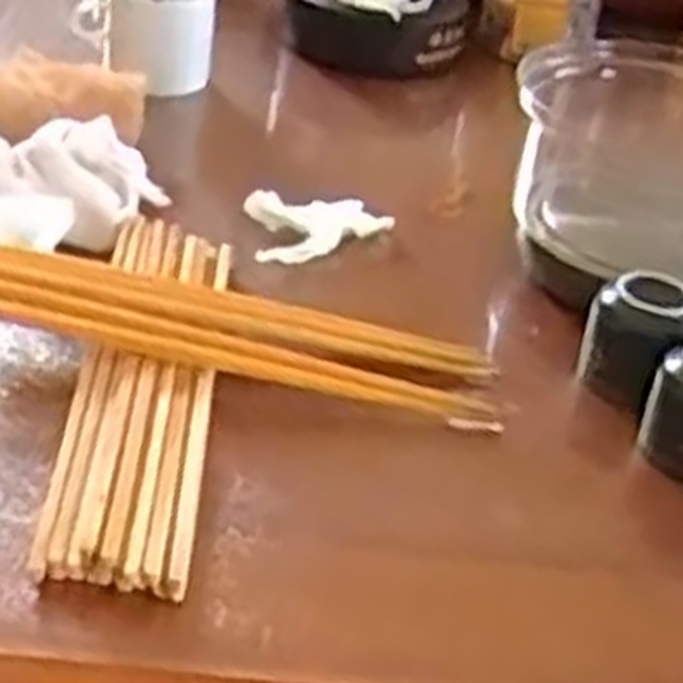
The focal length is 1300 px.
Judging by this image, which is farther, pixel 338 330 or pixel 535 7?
pixel 535 7

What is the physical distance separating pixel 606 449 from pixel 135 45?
42.7cm

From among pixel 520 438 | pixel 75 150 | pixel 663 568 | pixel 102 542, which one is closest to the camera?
pixel 102 542

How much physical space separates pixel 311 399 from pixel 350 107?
389 mm

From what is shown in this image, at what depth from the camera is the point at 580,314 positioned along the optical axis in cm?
68.2

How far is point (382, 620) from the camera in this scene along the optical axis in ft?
1.582

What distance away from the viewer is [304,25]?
94.9 cm

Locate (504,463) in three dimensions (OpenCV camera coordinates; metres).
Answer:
(0.070, 0.051, 0.567)

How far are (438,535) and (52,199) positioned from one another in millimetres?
263

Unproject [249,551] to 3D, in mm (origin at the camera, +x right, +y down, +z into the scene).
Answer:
(-35, 79, 507)

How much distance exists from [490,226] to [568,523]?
0.804 ft

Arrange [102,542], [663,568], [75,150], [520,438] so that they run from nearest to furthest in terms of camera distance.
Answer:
[102,542], [663,568], [520,438], [75,150]

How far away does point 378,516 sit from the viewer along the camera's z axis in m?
0.532

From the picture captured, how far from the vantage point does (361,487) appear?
21.57 inches

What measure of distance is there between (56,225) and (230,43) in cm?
45.1

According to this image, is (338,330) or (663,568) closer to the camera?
(663,568)

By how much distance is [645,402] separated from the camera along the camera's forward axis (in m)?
0.590

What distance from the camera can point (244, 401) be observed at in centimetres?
59.0

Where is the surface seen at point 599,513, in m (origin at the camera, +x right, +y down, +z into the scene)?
(0.106, 0.070, 0.548)

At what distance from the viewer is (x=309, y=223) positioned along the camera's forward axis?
697 millimetres

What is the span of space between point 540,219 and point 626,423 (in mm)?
145

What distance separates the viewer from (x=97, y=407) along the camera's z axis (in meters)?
0.540

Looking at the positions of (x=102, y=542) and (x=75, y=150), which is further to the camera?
(x=75, y=150)
